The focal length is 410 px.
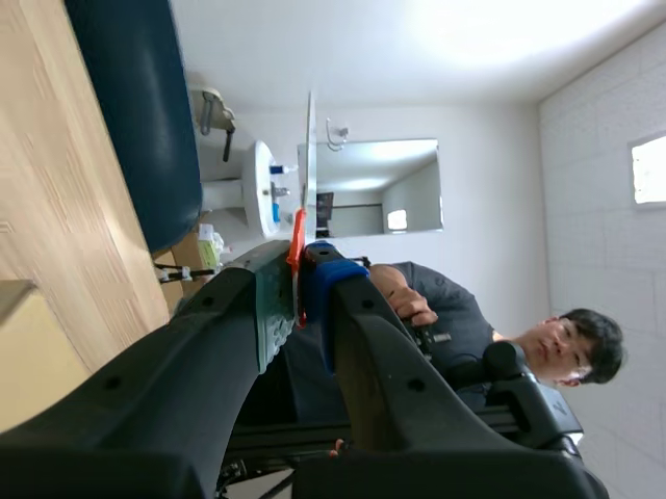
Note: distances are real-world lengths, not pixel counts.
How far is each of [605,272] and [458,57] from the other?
54.99 inches

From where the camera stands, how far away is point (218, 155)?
2481 millimetres

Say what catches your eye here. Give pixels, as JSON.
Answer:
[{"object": "person", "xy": [447, 312]}]

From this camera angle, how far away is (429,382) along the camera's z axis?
6.5 cm

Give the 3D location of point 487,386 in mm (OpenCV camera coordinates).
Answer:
(351, 330, 959)

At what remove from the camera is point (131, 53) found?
0.470 meters

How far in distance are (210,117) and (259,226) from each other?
0.621 meters

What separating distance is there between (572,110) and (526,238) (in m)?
0.832

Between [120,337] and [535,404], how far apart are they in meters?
0.792

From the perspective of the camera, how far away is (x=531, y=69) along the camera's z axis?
2.215 meters

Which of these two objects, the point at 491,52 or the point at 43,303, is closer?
the point at 43,303

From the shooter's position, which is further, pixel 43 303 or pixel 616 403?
pixel 616 403

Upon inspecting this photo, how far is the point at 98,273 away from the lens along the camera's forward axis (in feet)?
1.402

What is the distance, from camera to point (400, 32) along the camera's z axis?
1.806 meters

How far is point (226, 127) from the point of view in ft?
7.726

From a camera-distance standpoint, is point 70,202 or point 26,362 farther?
point 70,202

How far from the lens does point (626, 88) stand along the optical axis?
1.972 meters

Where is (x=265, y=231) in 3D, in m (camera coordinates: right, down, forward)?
(-0.419, -0.091, 2.338)
